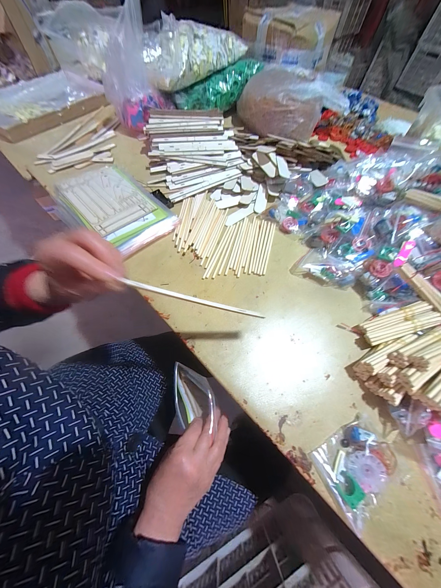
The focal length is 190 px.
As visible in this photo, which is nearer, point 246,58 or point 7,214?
point 246,58

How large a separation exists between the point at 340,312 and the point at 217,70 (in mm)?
790

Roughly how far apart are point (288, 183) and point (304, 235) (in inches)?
5.85

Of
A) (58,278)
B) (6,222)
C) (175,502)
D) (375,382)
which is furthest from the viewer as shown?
(6,222)

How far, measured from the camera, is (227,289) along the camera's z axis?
0.365 meters

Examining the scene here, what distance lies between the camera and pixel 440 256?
31.8 cm

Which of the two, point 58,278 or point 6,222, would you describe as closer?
point 58,278

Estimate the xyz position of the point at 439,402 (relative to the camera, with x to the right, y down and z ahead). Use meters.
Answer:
(0.256, 0.127, 0.226)

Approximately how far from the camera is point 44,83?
0.752 m

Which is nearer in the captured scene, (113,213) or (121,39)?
(113,213)

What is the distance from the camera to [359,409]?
27.7cm

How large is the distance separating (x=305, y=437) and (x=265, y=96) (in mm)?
795

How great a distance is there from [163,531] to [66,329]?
3.579ft

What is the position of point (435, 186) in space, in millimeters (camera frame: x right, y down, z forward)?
(427, -213, 384)

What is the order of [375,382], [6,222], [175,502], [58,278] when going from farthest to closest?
[6,222]
[375,382]
[175,502]
[58,278]

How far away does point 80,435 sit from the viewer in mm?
200

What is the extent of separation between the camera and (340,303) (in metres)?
0.356

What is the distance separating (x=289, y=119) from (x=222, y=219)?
1.323 ft

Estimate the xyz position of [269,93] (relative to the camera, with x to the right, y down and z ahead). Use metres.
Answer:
(0.137, -0.557, 0.535)

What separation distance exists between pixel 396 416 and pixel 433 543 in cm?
12.4

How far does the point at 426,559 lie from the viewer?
0.693ft

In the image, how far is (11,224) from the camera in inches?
51.91

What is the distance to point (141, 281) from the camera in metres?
0.363
